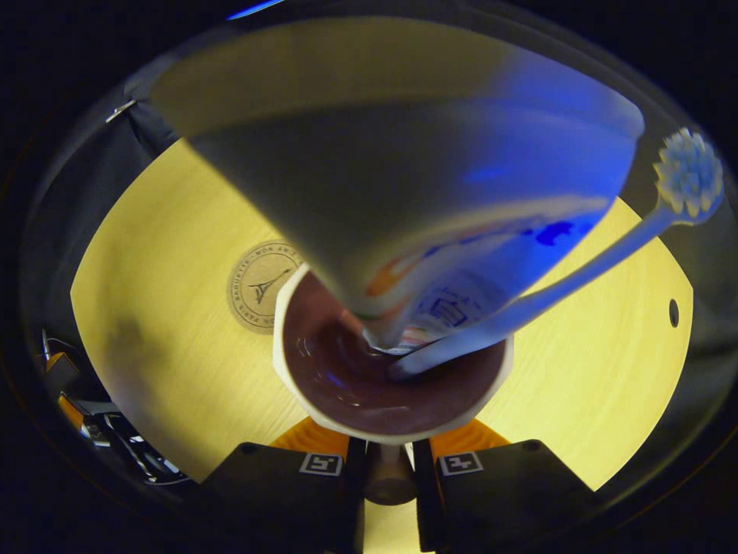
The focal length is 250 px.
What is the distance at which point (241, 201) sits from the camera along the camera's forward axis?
0.244 metres

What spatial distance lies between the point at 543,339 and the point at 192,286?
0.351 meters

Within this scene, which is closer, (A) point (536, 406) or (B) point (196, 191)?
(A) point (536, 406)

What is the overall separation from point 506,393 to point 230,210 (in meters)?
0.347

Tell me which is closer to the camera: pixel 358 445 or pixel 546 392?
pixel 358 445

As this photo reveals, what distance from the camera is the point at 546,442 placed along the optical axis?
13.6 centimetres

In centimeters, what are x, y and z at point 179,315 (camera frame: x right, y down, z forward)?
(-20.6, 4.4, 20.5)

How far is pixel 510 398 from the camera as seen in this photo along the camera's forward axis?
0.160 metres

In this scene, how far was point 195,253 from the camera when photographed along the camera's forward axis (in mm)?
227

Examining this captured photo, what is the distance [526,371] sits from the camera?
16.6cm

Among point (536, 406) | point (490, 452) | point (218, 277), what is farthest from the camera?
point (218, 277)

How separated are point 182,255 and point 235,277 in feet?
0.321

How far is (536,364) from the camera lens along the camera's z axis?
167mm

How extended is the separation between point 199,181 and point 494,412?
46.8cm

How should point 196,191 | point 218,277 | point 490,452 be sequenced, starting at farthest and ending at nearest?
1. point 196,191
2. point 218,277
3. point 490,452

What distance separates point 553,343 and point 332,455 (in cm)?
21.1

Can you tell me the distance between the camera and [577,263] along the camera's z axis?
0.628 feet

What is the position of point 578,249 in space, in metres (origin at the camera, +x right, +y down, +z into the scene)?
(0.228, -0.037, 0.197)

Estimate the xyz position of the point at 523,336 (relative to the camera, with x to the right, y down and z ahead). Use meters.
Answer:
(0.132, 0.058, 0.176)

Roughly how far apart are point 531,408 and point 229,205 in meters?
0.392

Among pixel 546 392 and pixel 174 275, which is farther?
pixel 174 275

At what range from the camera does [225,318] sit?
0.201 m

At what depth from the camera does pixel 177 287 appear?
21.6cm
